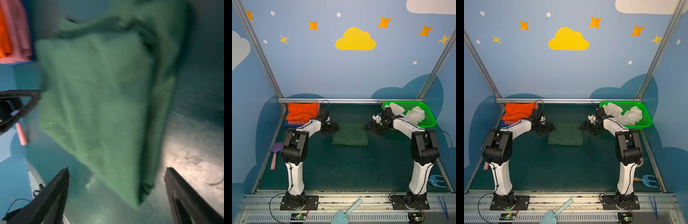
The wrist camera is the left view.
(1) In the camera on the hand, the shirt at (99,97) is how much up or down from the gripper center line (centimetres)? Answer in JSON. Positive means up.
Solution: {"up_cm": 3}
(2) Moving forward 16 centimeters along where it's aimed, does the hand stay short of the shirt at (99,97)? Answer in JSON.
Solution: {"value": false}
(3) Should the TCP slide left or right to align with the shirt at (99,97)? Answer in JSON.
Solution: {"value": "left"}
